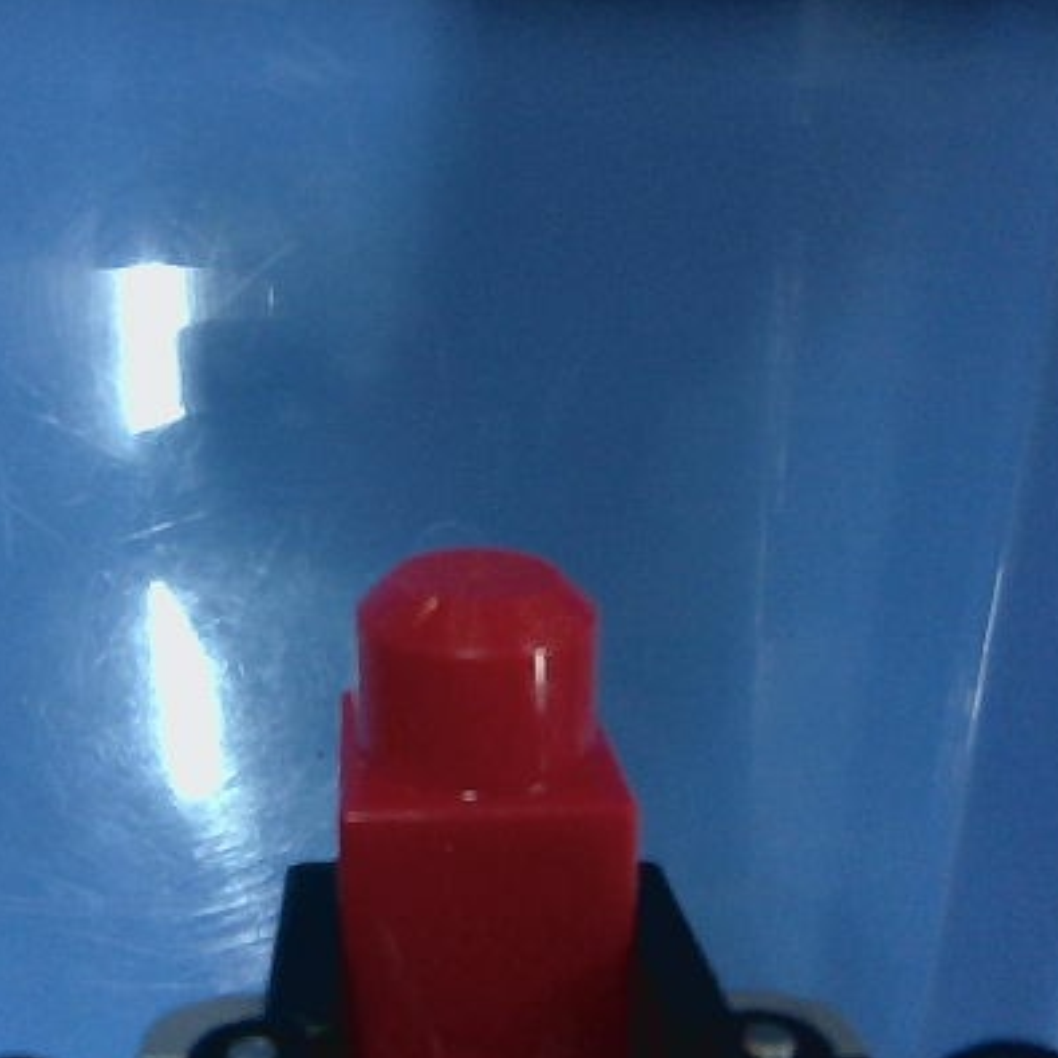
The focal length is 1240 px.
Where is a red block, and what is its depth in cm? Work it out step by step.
Location: (486, 802)
Edge pixels: (341, 838), (636, 838)
Span in pixels = 636 − 341 = 295 px
Real span ≈ 3.0 cm
Distance from the camera = focal length × real span / span in pixels = 1240 × 3.0 / 295 = 12.6 cm
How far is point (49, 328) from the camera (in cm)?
20.6
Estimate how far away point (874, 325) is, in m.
0.21
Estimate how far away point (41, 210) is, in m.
0.20
